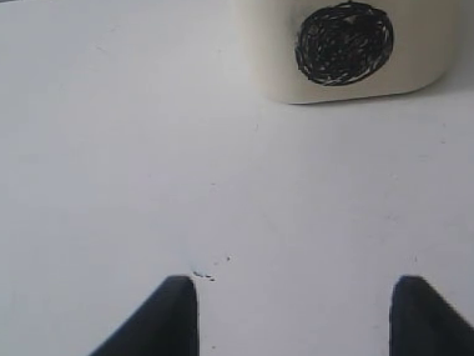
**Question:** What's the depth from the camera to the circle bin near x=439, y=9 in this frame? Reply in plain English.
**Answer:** Depth: 40.7 cm.

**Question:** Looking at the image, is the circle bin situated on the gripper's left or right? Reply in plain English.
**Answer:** That's right.

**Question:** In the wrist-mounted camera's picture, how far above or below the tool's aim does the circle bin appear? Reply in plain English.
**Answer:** 2.0 cm up in the tool frame.

